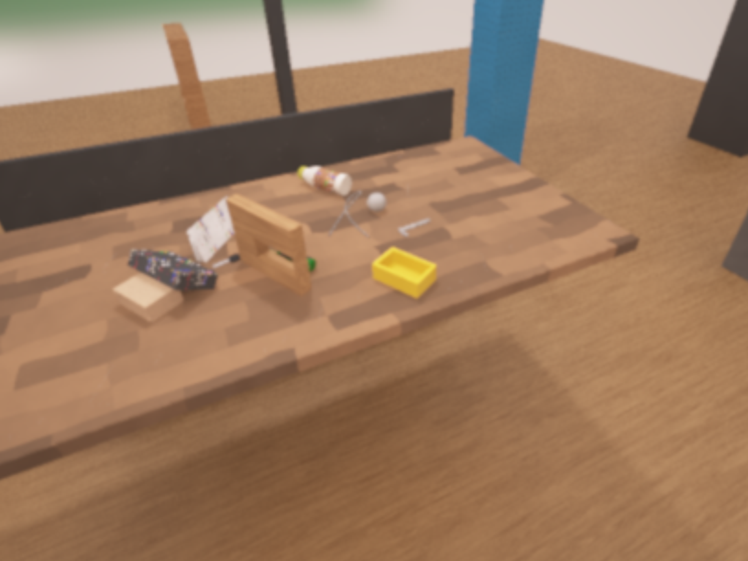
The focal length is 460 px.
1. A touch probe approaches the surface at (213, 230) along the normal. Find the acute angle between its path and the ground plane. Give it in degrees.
15
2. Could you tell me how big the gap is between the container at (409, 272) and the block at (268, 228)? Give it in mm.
107
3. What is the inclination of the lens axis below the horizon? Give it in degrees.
39
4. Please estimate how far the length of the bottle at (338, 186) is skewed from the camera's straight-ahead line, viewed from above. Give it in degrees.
54
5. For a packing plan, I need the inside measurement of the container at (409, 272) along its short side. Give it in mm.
47
